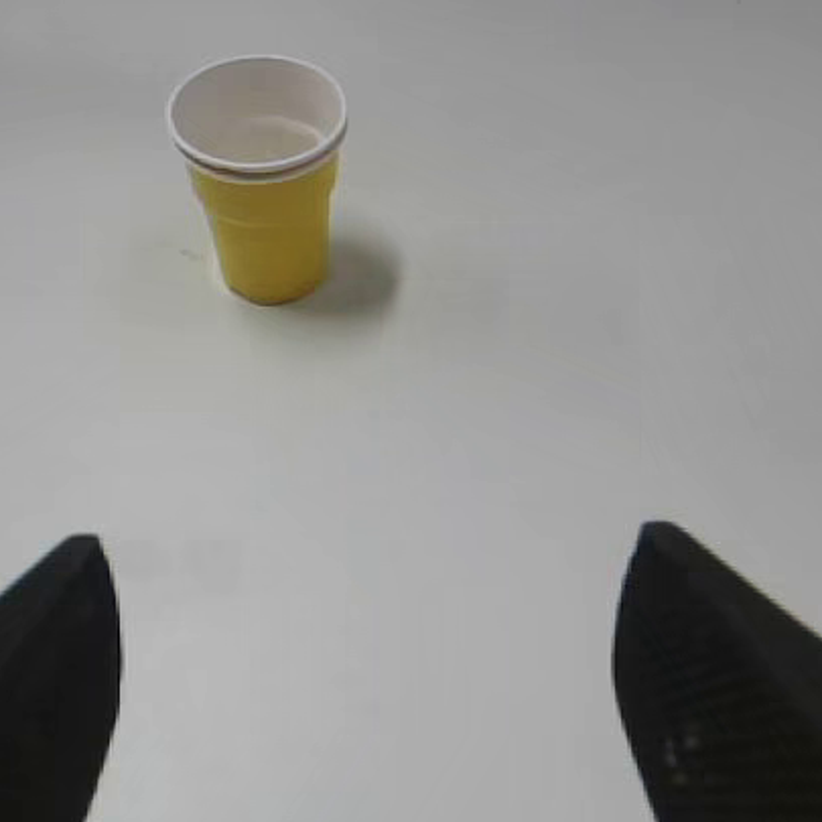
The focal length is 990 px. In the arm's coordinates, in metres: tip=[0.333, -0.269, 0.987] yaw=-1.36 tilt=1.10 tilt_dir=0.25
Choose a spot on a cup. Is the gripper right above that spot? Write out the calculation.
Cup: at (254, 122)
Where the gripper would land: below the picture
Gap right in the picture ≈ -0.054 m
Gap up in the picture ≈ 0.297 m
Picture right, in the arm's axes = (cos(yaw), sin(yaw)) = (cos(-1.36), sin(-1.36)) = (0.209, -0.978)
Picture up, in the arm's axes = (-sin(yaw), cos(yaw)) = (0.978, 0.209)
Move = gap right * picture right + gap up * picture up = -0.054 * (0.209, -0.978) + 0.297 * (0.978, 0.209) = (0.279, 0.115) m
Target = tip + move = (0.333, -0.269) + (0.279, 0.115) = (0.612, -0.154) m
Length of the move = sqrt(0.279^2 + 0.115^2) = 0.302 m
Lined up (within 0.02 m)? 0.302 >= 0.02, so no
